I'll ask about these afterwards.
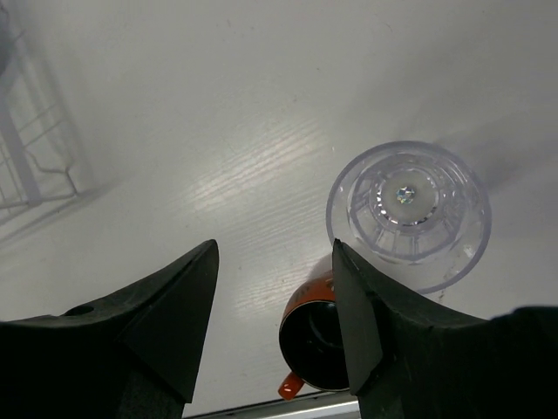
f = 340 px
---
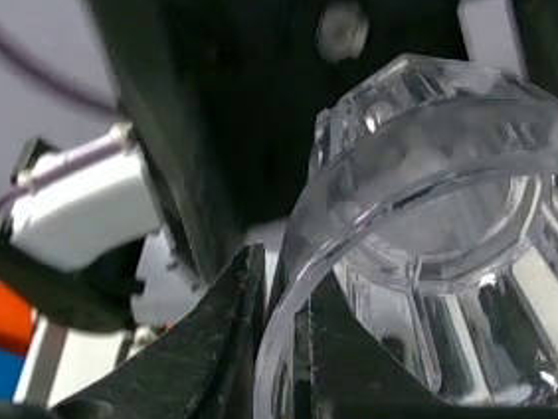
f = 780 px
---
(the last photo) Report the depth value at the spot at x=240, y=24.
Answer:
9.1in
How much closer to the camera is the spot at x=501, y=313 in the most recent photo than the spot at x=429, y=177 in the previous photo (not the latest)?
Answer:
2.5in
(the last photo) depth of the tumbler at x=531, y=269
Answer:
7.4in
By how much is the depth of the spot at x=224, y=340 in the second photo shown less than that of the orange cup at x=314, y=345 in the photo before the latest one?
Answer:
7.0in
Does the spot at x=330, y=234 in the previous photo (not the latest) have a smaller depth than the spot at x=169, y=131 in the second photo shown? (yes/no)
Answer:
No
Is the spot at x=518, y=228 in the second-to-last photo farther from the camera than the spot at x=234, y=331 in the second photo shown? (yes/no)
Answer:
Yes
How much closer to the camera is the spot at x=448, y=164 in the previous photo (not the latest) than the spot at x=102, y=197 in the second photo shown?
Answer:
7.9in
